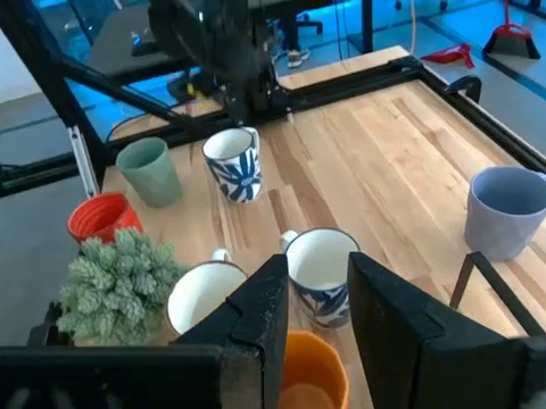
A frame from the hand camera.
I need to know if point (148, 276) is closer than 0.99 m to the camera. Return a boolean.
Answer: True
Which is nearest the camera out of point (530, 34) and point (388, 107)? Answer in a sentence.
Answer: The nearer to the camera, of point (530, 34) and point (388, 107), is point (388, 107).
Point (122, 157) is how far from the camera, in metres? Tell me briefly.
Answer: The distance between the lens and point (122, 157) is 0.644 m.
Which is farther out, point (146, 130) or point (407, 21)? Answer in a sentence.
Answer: In terms of distance to the camera, between point (146, 130) and point (407, 21) the larger belongs to point (407, 21).
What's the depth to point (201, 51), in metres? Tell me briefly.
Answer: Point (201, 51) lies at roughly 0.454 m from the camera.
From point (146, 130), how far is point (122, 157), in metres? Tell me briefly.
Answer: As the crow flies, point (146, 130) to point (122, 157) is 0.240 m.
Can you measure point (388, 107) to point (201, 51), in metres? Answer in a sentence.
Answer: A straight line from point (388, 107) to point (201, 51) would be 0.462 m long.
